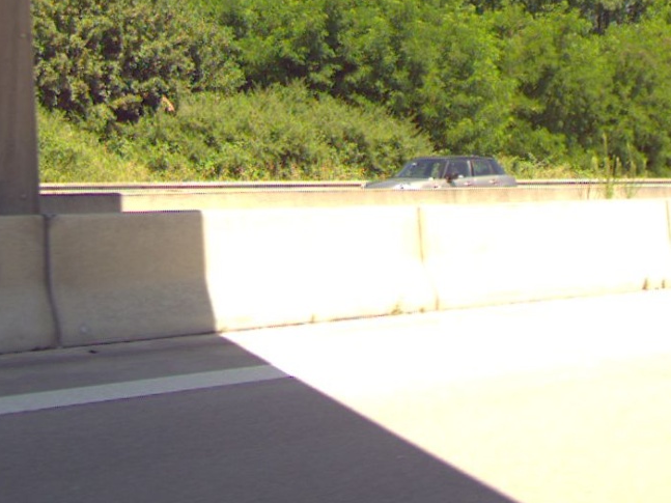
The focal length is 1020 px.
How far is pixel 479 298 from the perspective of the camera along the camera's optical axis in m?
9.21

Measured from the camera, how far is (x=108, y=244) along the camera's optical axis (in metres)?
7.15

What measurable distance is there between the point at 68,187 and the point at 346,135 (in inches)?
1170

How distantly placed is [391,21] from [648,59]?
1185 centimetres

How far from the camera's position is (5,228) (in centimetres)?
667

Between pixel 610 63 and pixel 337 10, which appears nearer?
pixel 337 10

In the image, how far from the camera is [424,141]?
3916 cm

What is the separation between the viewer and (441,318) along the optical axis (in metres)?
8.19

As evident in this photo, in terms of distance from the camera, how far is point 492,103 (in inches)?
1668

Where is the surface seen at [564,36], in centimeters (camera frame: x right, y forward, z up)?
(1003, 4742, 929)

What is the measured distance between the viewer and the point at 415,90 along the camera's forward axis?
142ft

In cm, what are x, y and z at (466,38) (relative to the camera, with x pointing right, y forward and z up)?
(516, 4215, 826)

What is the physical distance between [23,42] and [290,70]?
33079 millimetres

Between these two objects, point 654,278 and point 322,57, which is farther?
point 322,57

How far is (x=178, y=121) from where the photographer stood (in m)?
34.7

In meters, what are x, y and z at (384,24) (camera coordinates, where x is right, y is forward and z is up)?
(1.98, 43.45, 9.21)

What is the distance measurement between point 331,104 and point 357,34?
255 inches

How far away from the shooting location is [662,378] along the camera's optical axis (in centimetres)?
666

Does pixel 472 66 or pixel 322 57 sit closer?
pixel 472 66

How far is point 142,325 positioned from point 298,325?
3.81ft

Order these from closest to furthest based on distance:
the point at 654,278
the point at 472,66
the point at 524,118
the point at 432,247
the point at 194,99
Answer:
the point at 432,247, the point at 654,278, the point at 194,99, the point at 472,66, the point at 524,118

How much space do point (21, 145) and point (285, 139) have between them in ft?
94.8

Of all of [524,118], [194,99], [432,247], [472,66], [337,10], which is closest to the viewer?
[432,247]
